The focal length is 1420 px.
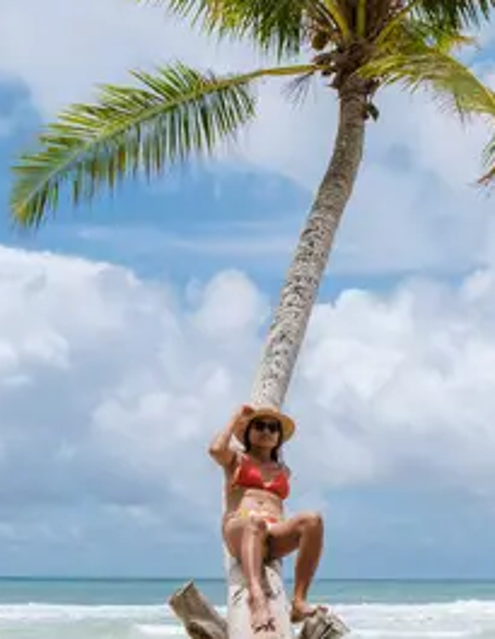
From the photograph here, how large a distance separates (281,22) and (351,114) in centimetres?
110

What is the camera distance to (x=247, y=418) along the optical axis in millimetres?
6753

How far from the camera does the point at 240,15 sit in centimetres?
1061

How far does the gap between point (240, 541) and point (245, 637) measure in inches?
21.4

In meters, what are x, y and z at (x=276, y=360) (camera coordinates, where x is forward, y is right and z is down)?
(8.21, 0.17, 0.24)

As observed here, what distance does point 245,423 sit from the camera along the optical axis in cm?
677

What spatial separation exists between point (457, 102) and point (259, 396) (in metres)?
3.10

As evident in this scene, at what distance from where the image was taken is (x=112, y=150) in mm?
10939

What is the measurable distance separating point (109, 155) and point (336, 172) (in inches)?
81.3

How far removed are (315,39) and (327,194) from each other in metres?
1.84

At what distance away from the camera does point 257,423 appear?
6.79 m

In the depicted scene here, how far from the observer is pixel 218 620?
22.1ft

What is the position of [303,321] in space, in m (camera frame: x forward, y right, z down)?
(8.59, 0.34, 0.01)

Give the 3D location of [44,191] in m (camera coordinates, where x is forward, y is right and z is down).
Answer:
(11.07, -1.57, -0.99)

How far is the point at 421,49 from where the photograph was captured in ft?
34.0

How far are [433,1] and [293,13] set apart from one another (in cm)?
139

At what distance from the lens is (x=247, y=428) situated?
6.79 meters

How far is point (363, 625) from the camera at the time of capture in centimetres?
3886

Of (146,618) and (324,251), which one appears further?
(146,618)
